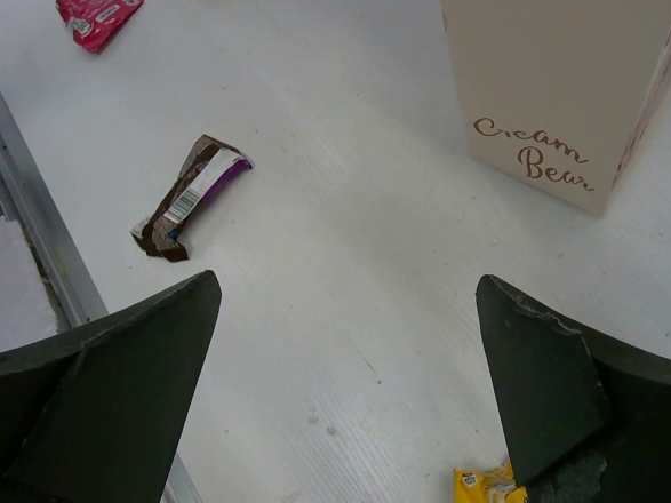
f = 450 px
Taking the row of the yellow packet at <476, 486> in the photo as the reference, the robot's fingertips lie above it.
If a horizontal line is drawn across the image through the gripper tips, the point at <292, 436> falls below it.
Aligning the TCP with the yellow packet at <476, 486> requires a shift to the right.
